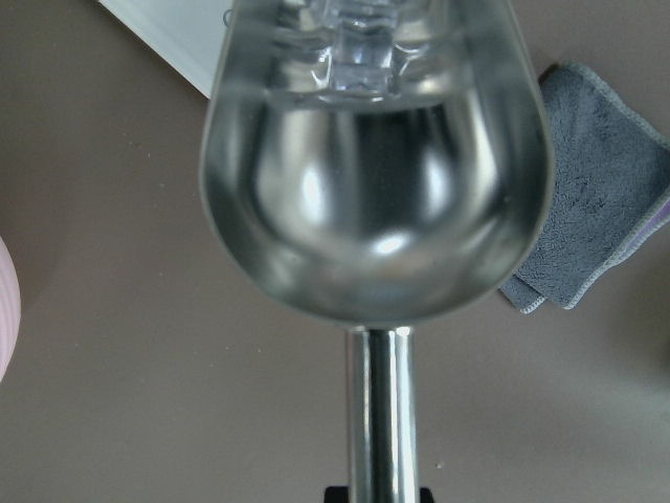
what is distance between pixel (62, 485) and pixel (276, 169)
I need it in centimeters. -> Just about 37.4 cm.
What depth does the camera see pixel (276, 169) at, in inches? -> It's about 6.0 in away.
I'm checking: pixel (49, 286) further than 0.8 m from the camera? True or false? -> False
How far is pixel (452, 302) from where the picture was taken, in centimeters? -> 14.8 cm from the camera.
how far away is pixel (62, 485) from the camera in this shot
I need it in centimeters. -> It's 38.5 cm away.
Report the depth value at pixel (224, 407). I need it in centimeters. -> Roughly 36.6 cm from the viewpoint.
